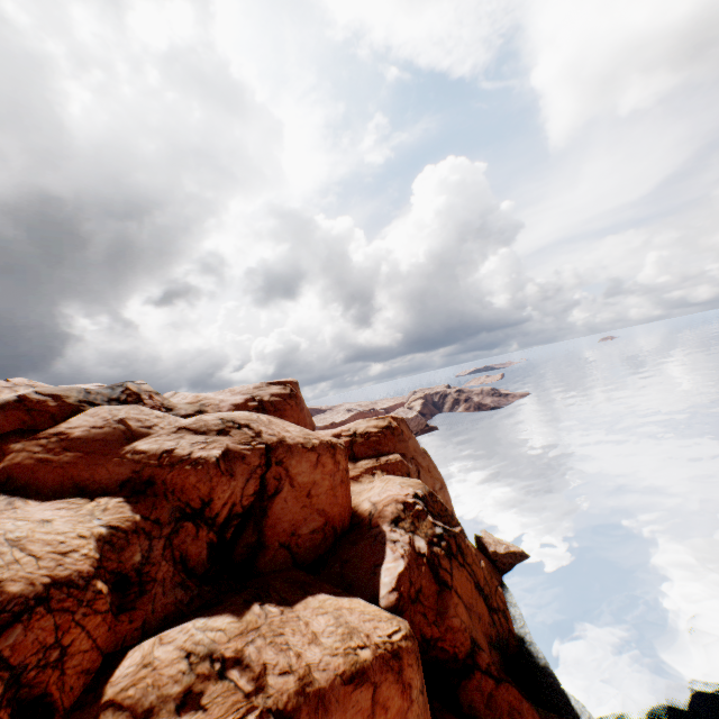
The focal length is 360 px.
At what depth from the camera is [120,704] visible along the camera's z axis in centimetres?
1348

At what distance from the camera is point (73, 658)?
1377 centimetres

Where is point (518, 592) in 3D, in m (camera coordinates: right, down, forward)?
(17.16, 25.17, 38.81)

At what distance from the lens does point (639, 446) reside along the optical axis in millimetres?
69625

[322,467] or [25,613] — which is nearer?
[25,613]

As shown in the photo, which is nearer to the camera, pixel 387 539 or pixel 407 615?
pixel 407 615

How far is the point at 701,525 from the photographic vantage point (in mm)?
42406

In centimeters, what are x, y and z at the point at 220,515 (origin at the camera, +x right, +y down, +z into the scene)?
(-891, 1000, 2309)

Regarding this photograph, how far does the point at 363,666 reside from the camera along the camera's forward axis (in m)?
16.8

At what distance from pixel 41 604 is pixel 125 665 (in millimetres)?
4390

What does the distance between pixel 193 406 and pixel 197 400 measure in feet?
3.85

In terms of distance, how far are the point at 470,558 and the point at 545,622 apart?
1240 cm

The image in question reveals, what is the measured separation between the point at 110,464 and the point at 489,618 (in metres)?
30.4

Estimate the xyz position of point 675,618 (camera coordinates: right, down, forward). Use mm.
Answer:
(27380, 22420, 31125)

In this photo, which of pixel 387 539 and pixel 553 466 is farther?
pixel 553 466

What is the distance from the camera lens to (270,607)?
18.6 m

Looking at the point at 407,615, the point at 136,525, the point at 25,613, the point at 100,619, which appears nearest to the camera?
the point at 25,613

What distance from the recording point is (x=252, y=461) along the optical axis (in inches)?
1011

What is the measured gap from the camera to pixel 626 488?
181 feet

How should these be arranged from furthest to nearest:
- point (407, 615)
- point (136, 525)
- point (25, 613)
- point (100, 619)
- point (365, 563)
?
point (365, 563), point (407, 615), point (136, 525), point (100, 619), point (25, 613)

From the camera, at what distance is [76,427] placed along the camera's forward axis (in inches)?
946

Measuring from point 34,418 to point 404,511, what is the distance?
27.6m

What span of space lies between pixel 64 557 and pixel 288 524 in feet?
46.9
